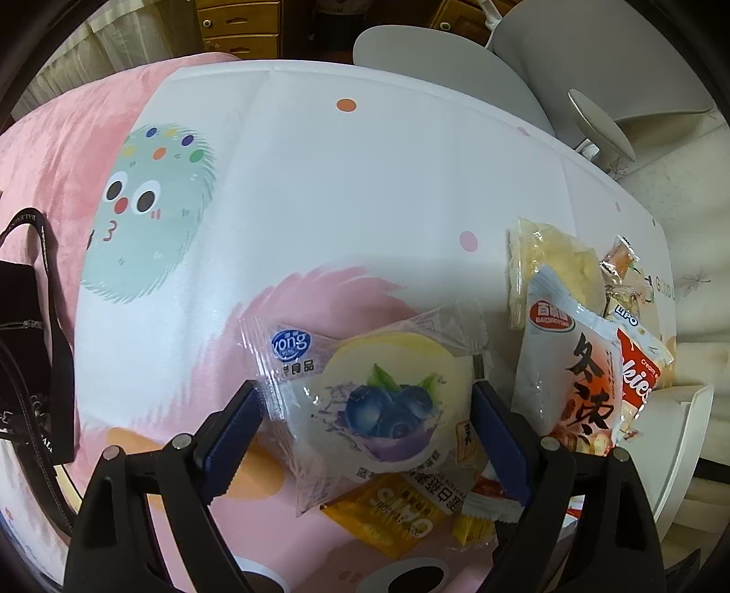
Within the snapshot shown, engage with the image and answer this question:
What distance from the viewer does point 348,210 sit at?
13.6 centimetres

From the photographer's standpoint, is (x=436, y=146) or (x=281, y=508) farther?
(x=436, y=146)

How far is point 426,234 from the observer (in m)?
0.143

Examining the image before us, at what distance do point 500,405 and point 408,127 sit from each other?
16.2cm

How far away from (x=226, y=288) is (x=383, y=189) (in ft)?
0.312

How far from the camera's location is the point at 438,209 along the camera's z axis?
0.146m

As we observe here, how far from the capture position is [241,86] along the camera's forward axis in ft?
0.430

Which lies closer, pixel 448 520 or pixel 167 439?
pixel 167 439

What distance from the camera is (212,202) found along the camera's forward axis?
0.405ft

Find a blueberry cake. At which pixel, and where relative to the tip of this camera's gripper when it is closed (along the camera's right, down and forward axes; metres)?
(383, 402), offset (0.007, -0.004, -0.040)

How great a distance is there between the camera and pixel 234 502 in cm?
11.2

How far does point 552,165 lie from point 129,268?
308 millimetres

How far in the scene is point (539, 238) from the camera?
0.120m

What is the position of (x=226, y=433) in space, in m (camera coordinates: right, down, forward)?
(-0.044, 0.039, 0.076)

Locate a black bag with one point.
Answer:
(27,342)

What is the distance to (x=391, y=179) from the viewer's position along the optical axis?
0.468 feet

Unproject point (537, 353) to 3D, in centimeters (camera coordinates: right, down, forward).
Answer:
(7.0, 1.8, 9.7)

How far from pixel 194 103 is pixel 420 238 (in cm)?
17.7

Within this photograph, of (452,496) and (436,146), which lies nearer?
(452,496)
